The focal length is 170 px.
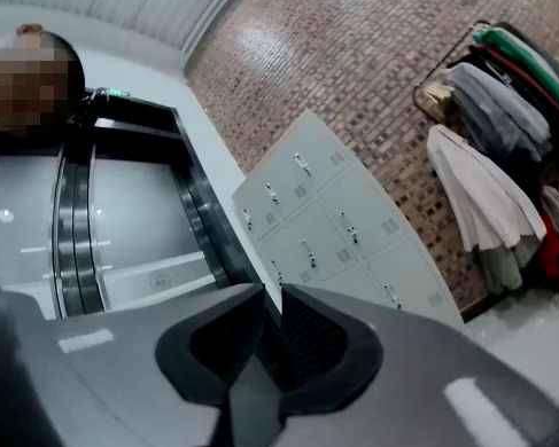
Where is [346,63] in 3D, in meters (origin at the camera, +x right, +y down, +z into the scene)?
(0.598, -1.341, 1.059)

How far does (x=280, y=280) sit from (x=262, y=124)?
59.57 inches

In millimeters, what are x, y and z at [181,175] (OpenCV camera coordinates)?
(-930, -433, 1461)

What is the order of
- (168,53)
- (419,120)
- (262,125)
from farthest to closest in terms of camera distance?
(168,53) > (262,125) > (419,120)

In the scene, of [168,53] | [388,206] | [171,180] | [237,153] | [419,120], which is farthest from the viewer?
[168,53]

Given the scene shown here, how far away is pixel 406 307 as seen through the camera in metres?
0.783

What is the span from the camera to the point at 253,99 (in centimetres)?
164.7

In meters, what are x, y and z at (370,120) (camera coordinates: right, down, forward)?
(0.701, -0.755, 1.088)

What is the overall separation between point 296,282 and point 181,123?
1957 millimetres

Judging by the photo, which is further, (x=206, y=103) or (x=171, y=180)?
(x=206, y=103)

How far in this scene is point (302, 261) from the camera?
43.24 inches

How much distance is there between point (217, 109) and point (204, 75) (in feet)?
3.254

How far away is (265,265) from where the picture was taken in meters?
1.273

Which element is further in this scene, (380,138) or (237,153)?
(237,153)

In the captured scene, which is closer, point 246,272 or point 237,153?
point 246,272

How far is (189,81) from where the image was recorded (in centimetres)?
240.1

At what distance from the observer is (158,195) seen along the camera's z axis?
1212 millimetres

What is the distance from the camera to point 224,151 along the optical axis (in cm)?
186.0

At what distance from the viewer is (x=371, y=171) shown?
1166mm

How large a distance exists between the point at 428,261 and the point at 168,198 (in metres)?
1.768

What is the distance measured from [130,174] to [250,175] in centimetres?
100.8

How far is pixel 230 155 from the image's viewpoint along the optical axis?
190.3 centimetres

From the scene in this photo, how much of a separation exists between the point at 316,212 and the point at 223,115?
6.282ft
